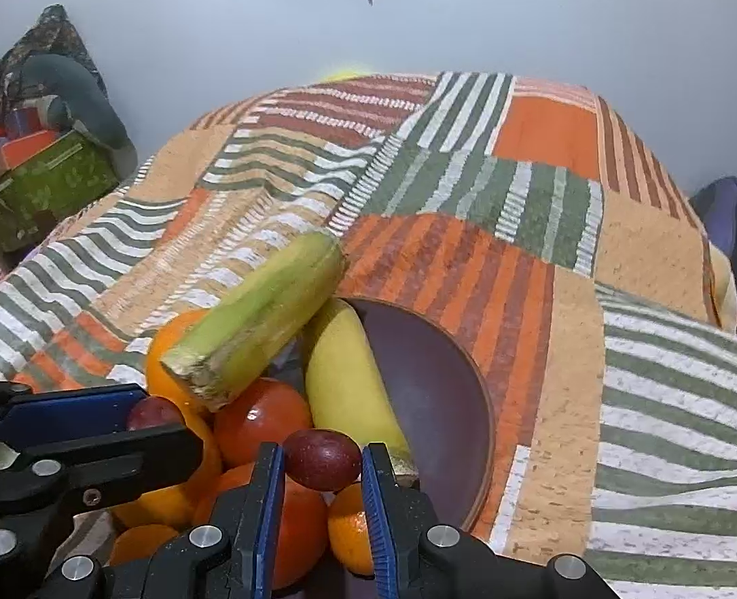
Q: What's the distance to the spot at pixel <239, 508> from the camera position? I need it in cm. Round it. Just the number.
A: 8
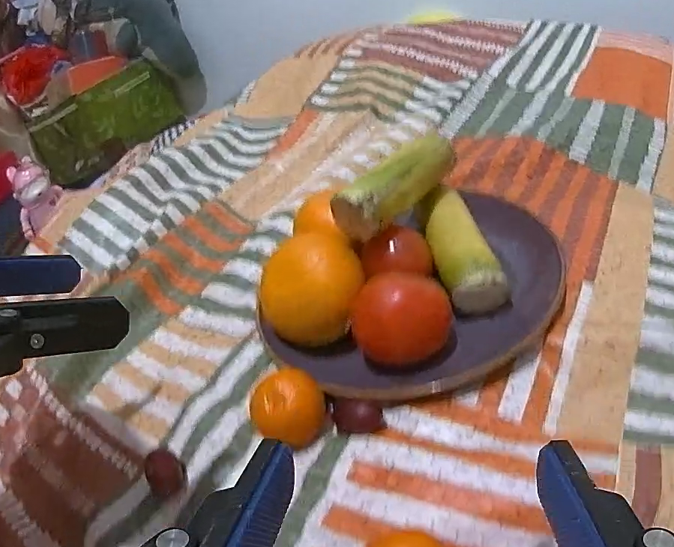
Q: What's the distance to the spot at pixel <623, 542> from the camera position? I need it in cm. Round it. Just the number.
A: 6
